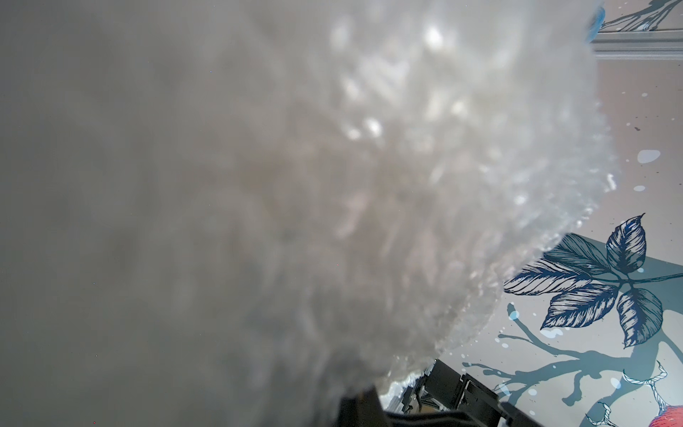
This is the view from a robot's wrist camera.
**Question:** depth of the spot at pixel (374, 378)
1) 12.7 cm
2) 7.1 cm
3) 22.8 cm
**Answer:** 2)

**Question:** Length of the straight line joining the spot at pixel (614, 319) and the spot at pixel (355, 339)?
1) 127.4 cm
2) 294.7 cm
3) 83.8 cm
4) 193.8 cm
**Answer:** 3)

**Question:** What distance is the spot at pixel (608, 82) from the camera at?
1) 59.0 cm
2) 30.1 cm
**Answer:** 1)

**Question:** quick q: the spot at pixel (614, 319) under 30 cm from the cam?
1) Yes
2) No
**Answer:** 2)

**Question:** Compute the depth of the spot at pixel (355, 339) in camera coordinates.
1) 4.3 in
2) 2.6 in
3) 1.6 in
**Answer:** 2)

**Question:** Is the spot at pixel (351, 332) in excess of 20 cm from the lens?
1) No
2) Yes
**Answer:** 1)

